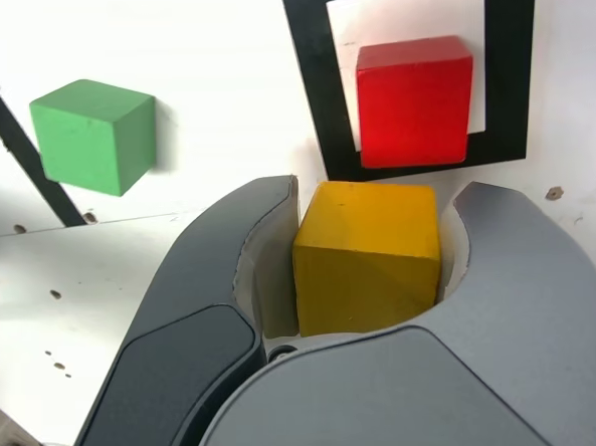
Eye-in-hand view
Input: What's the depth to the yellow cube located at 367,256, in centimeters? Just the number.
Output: 10.5
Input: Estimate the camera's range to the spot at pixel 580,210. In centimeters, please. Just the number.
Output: 19.8
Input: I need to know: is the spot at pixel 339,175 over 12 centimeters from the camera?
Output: yes
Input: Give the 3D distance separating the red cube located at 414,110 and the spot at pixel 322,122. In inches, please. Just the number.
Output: 2.4
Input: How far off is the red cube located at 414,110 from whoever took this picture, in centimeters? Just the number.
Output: 14.3
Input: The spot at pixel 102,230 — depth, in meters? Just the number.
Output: 0.266
